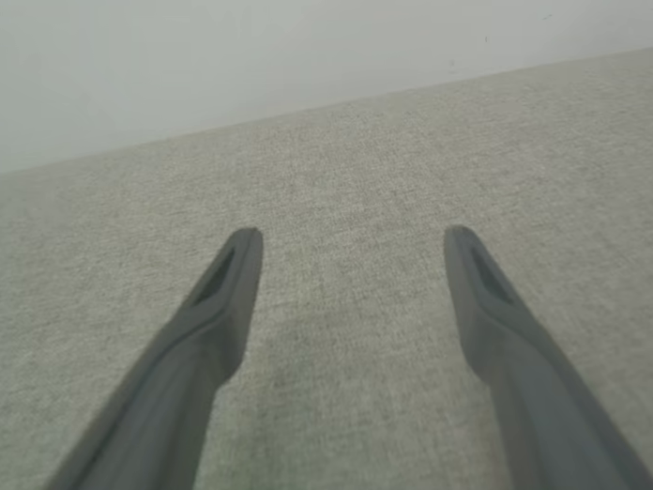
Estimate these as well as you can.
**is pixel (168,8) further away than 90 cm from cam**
nope

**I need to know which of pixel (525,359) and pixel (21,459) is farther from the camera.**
pixel (21,459)

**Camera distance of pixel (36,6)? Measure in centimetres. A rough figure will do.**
40 cm

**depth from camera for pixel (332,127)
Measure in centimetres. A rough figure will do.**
25 cm

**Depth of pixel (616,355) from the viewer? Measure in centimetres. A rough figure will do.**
11 cm

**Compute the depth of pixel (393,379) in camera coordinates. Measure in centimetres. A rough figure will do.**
12 cm

